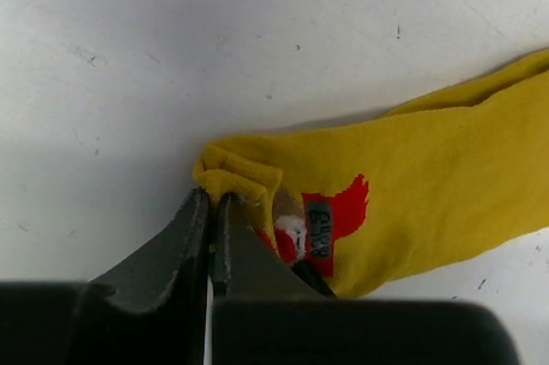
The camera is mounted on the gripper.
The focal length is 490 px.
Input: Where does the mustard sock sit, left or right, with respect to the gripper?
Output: Right.
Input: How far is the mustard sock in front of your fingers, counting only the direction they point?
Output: About 0.9 in, forward only.
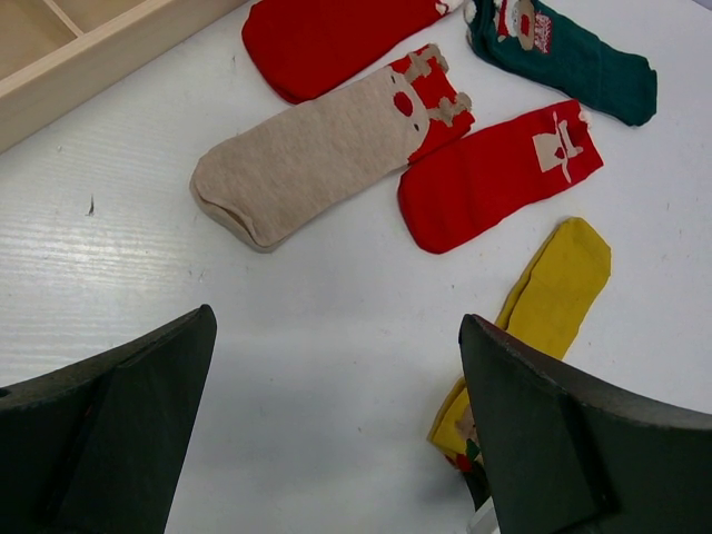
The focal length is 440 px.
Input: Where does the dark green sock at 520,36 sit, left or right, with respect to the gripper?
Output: Right.
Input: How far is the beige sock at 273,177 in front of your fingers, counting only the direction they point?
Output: About 6.5 in, forward only.
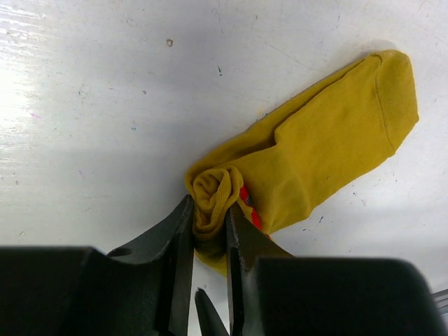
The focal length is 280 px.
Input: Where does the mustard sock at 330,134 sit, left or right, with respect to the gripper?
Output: Right.
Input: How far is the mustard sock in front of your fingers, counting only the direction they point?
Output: About 1.6 in, forward only.
